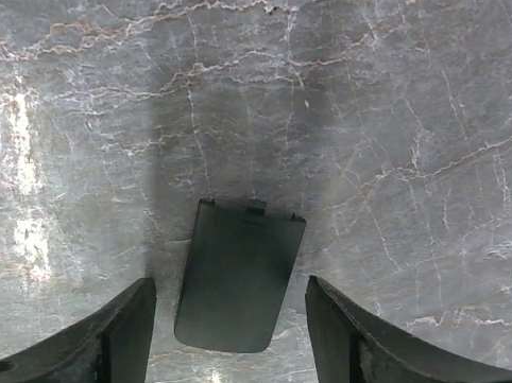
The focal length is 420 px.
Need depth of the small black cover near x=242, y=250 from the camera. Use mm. 146 millimeters
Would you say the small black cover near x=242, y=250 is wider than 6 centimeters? nope
